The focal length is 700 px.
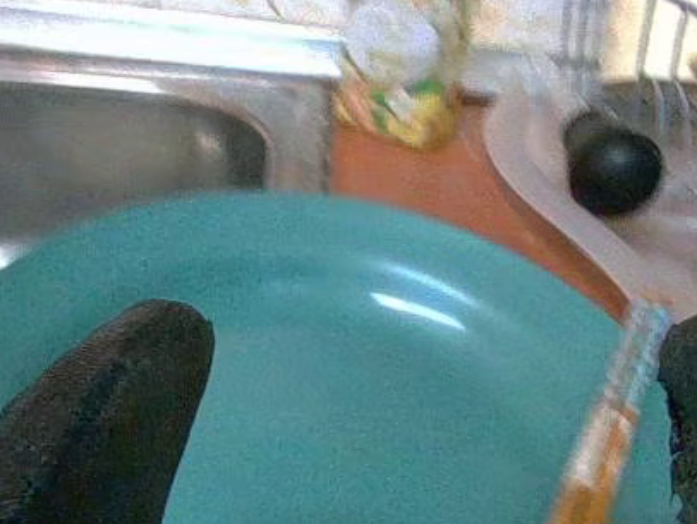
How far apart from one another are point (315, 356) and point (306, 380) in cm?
1.2

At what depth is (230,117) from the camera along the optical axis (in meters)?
0.46

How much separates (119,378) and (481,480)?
0.528ft

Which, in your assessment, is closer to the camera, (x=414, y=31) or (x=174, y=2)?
(x=414, y=31)

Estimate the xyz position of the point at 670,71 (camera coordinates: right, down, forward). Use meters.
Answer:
(0.201, -0.119, 0.419)

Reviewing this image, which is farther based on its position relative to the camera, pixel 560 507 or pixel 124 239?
pixel 124 239

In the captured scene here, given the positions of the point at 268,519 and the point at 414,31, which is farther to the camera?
the point at 414,31

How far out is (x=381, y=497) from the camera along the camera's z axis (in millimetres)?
206

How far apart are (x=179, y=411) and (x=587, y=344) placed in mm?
187

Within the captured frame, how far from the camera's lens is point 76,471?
0.217 ft

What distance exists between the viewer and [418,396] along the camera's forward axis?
0.790 feet

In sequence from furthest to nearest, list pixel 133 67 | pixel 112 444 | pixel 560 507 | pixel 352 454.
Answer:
pixel 133 67 > pixel 352 454 > pixel 560 507 > pixel 112 444

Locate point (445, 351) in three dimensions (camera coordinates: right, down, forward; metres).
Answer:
(0.037, 0.034, 0.259)

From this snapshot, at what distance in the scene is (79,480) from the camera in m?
0.07

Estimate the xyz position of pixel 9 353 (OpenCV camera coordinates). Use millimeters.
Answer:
(-99, 27, 206)

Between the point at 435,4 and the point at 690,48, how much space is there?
0.524ft

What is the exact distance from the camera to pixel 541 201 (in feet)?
1.18

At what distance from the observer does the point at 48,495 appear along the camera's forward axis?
0.06 meters

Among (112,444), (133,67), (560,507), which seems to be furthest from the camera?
(133,67)

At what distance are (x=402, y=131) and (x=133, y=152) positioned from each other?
0.19 metres

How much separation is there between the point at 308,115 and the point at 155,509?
398mm

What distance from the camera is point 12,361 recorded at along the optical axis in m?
0.21

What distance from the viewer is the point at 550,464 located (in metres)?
0.22
